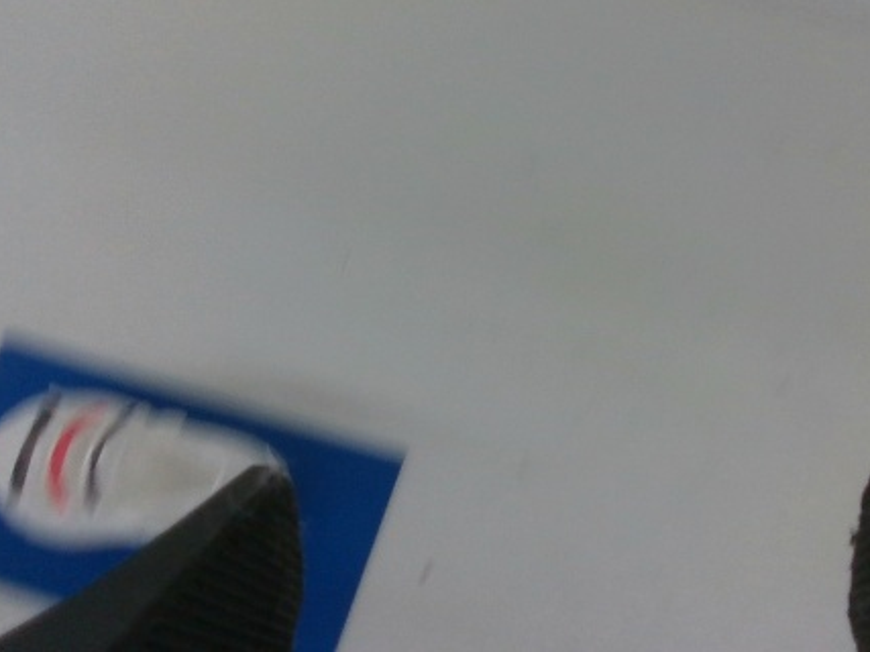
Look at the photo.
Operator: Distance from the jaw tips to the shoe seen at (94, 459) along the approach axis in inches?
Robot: About 9.6 inches
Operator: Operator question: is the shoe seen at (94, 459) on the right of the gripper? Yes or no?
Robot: No
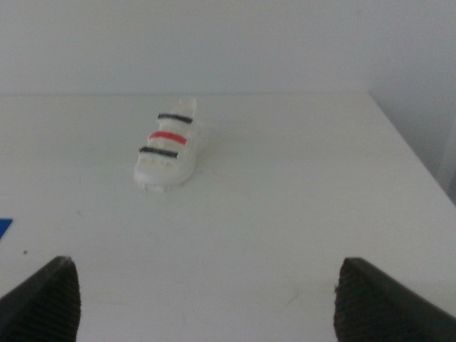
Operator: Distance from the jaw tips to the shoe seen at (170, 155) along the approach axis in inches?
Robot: About 12.0 inches
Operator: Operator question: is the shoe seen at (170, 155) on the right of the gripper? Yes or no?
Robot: No
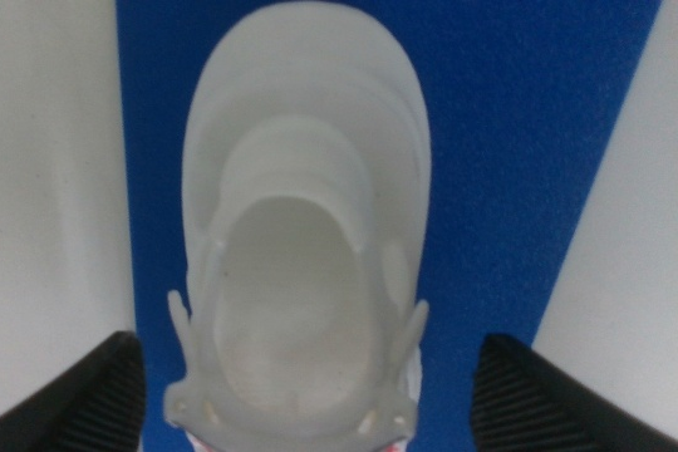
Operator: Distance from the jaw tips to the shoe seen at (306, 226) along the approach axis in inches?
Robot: About 1.1 inches
